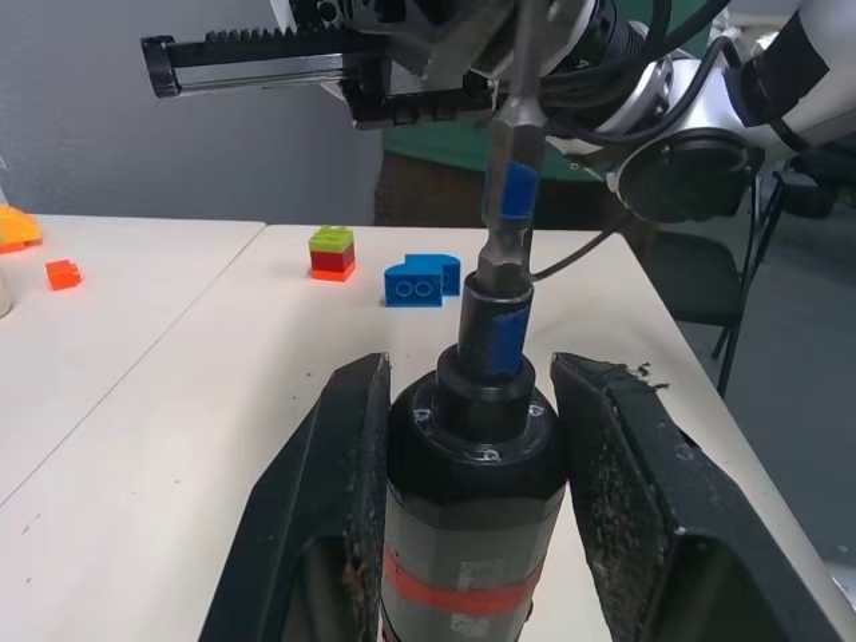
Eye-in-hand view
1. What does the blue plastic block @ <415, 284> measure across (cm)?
4.4 centimeters
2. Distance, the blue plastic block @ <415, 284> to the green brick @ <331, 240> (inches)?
3.8 inches
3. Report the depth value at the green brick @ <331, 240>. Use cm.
46.2 centimeters
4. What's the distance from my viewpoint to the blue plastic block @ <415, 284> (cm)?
42.0 centimeters
